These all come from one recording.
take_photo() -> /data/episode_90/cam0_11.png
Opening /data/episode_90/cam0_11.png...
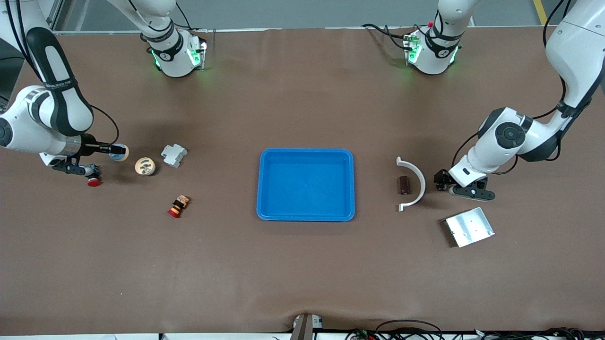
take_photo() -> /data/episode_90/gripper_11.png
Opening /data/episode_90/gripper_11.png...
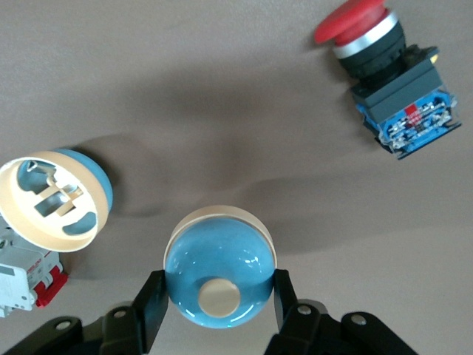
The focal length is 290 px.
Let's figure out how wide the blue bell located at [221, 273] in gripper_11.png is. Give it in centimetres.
Roughly 5.8 cm.

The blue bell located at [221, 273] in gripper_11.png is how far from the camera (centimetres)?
Roughly 13.4 cm.

